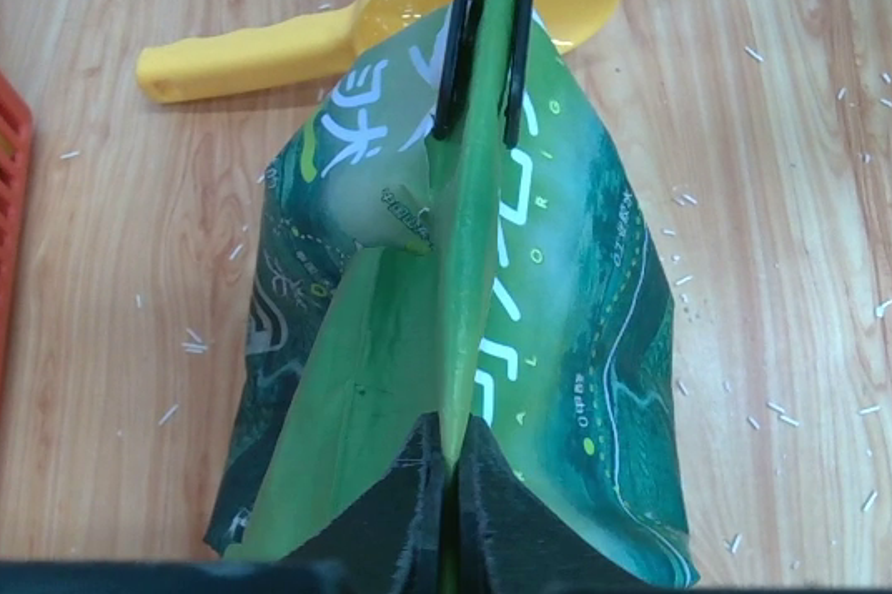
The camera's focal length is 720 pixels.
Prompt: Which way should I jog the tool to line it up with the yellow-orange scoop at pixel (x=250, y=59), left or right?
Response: Left

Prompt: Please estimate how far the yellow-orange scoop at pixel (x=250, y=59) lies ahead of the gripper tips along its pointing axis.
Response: 23.7cm

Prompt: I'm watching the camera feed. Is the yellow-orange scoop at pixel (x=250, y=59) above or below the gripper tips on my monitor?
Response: Above

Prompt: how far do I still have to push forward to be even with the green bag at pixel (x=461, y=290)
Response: 1.0cm

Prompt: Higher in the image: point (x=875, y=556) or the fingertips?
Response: The fingertips

